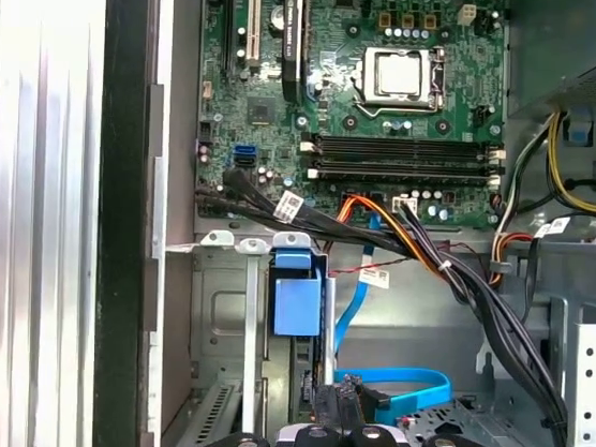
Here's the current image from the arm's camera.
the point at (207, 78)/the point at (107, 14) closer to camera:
point at (107, 14)
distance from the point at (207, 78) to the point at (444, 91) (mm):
188
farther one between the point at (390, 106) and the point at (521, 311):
point at (390, 106)
